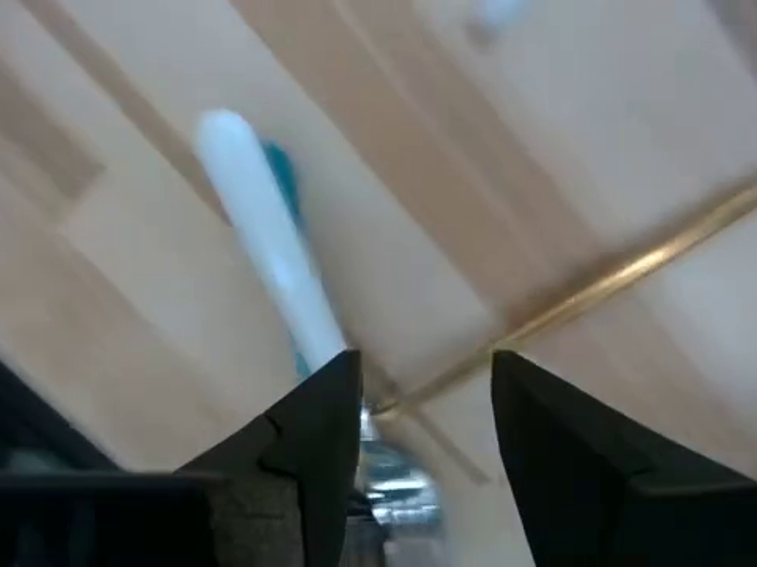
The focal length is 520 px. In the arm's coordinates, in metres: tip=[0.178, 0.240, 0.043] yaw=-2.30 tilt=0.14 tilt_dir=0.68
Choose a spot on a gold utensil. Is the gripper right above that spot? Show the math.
Gold utensil: pixel (631, 268)
Spot straight below the gripper: (440, 293)
Error right in the image ≈ 0.054 m
Error up in the image ≈ 0.010 m
Image right, in the arm's axes = (cos(yaw), sin(yaw)) = (cos(-2.30), sin(-2.30)) = (-0.666, -0.746)
Image up, in the arm's axes = (-sin(yaw), cos(yaw)) = (0.746, -0.666)
Move = error right * image right + error up * image up = 0.054 * (-0.666, -0.746) + 0.010 * (0.746, -0.666) = (-0.029, -0.047) m
New position = tip + move = (0.178, 0.240) + (-0.029, -0.047) = (0.149, 0.193) m
Distance to move = sqrt((-0.029)^2 + (-0.047)^2) = 0.055 m
Lined up (within 0.02 m)? 0.055 >= 0.02, so no
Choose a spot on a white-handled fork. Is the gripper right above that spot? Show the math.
White-handled fork: pixel (267, 237)
Spot straight below the gripper: (440, 293)
Error right in the image ≈ -0.050 m
Error up in the image ≈ 0.018 m
Image right, in the arm's axes = (cos(yaw), sin(yaw)) = (cos(-2.30), sin(-2.30)) = (-0.666, -0.746)
Image up, in the arm's axes = (-sin(yaw), cos(yaw)) = (0.746, -0.666)
Move = error right * image right + error up * image up = -0.050 * (-0.666, -0.746) + 0.018 * (0.746, -0.666) = (0.047, 0.025) m
New position = tip + move = (0.178, 0.240) + (0.047, 0.025) = (0.225, 0.265) m
Distance to move = sqrt(0.047^2 + 0.025^2) = 0.053 m
Lined up (within 0.02 m)? 0.053 >= 0.02, so no
